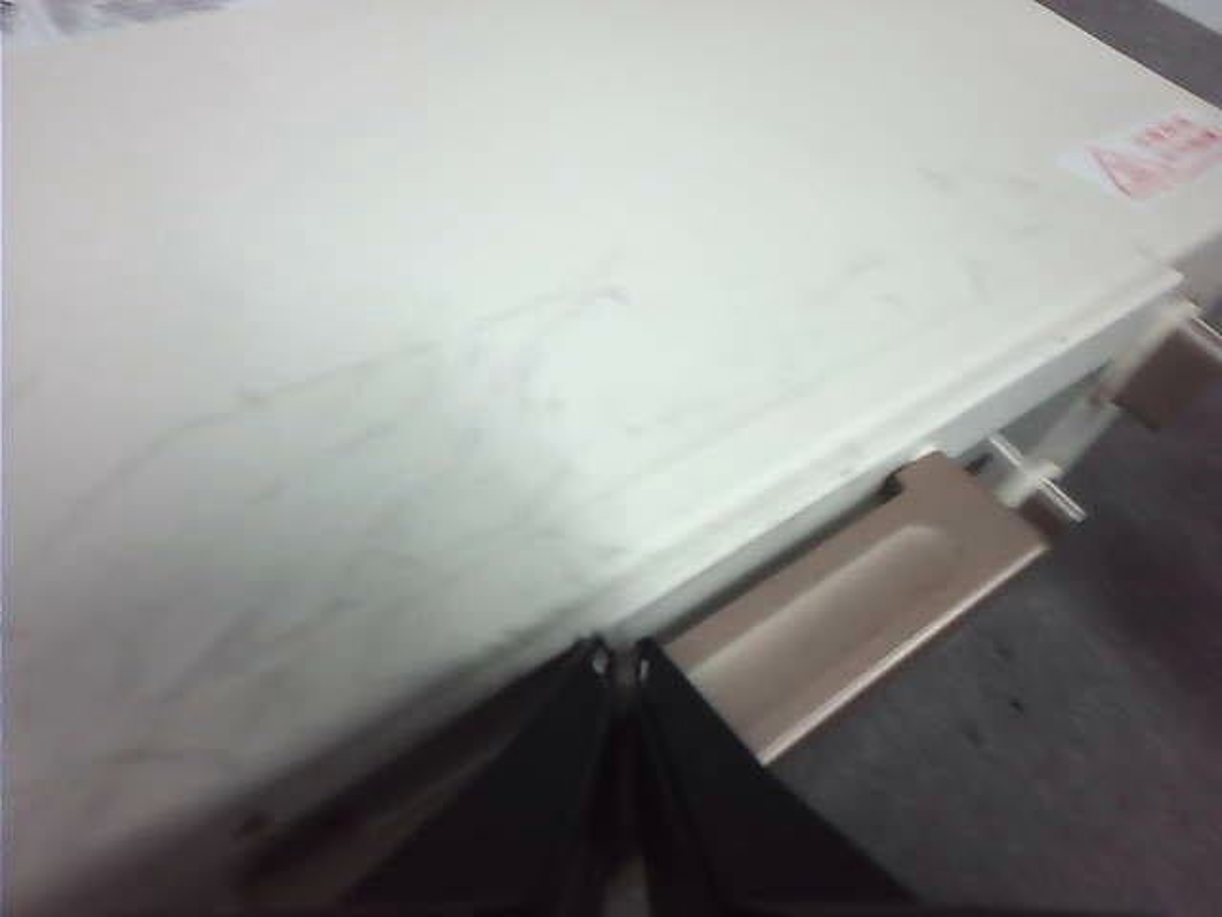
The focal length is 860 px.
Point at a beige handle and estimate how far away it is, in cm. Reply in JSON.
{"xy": [799, 644], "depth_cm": 13.2}
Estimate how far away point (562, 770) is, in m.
0.084
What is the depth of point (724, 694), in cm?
12.6
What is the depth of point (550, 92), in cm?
20.3
